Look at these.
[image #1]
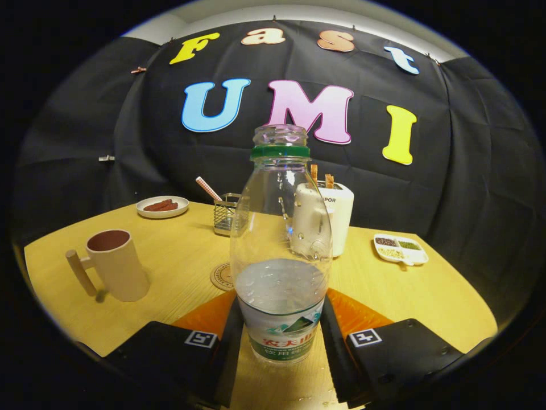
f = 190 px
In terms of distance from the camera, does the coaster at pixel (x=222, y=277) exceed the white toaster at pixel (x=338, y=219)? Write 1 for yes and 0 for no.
0
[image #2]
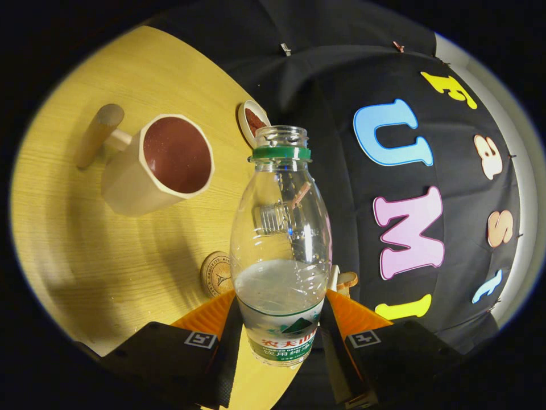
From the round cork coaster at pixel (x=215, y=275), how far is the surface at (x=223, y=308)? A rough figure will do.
Approx. 17 cm.
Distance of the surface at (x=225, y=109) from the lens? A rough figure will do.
Approx. 48 cm.
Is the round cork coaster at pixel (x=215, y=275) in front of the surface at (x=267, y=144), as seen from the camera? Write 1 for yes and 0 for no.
0
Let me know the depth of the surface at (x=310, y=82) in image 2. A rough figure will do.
Approx. 66 cm.
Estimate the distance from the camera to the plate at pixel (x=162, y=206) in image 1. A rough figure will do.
Approx. 57 cm.
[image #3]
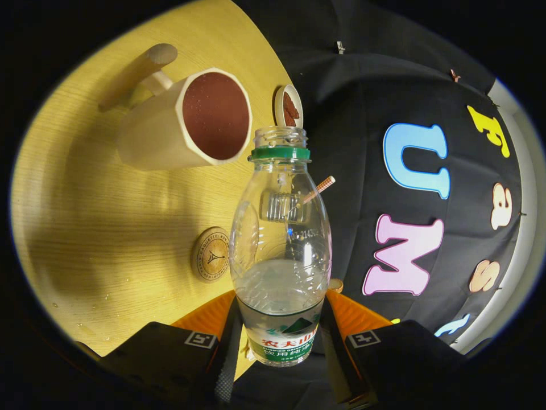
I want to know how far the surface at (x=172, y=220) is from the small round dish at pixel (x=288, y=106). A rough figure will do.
Approx. 51 cm.
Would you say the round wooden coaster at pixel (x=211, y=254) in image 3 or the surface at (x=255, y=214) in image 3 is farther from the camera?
The round wooden coaster at pixel (x=211, y=254) in image 3.
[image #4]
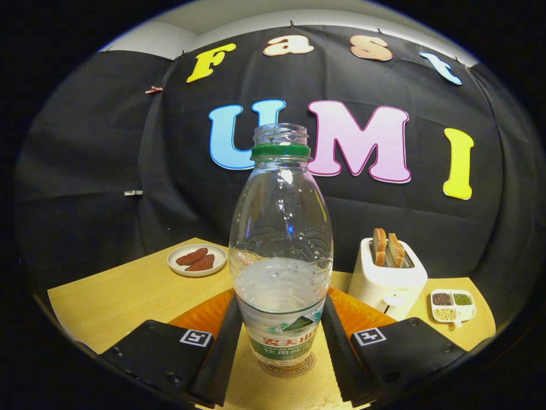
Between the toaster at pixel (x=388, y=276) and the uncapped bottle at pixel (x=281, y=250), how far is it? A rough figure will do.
Approx. 23 cm.
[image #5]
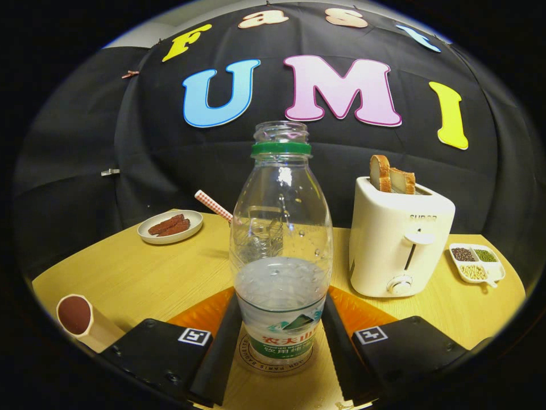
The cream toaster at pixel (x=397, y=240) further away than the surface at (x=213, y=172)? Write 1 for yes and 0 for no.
0
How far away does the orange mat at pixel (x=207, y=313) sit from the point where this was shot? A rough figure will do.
Approx. 9 cm.
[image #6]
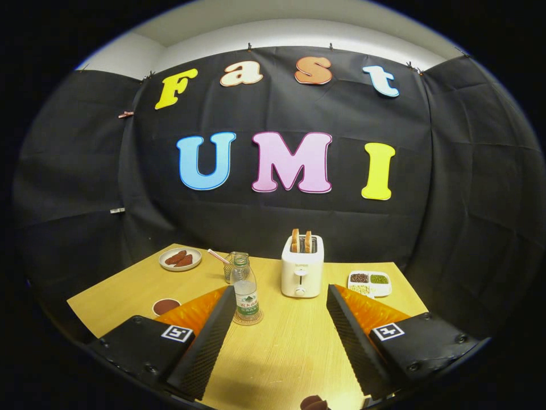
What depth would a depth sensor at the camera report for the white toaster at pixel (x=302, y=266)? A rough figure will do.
Approx. 47 cm.
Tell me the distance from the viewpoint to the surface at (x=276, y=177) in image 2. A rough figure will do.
Approx. 9 cm.
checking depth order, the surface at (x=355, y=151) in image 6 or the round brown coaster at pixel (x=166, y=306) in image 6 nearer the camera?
The round brown coaster at pixel (x=166, y=306) in image 6.
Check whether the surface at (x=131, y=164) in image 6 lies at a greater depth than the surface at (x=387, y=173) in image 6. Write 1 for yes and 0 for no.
1
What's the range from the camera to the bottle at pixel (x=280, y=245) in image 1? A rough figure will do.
Approx. 9 cm.
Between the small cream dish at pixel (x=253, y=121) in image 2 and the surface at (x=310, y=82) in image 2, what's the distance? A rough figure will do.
Approx. 41 cm.
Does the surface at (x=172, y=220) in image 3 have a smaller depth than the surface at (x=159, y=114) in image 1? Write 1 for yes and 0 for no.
1
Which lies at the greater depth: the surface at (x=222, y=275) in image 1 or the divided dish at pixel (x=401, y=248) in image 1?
The divided dish at pixel (x=401, y=248) in image 1.
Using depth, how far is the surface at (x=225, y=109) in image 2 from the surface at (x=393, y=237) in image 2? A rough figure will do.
Approx. 72 cm.
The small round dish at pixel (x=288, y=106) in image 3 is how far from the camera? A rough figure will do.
Approx. 51 cm.
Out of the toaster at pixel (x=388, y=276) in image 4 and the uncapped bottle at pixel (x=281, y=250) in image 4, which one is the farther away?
The toaster.
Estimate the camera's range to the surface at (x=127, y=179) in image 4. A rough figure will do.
Approx. 79 cm.
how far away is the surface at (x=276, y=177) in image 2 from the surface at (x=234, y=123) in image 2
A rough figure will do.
Approx. 49 cm.
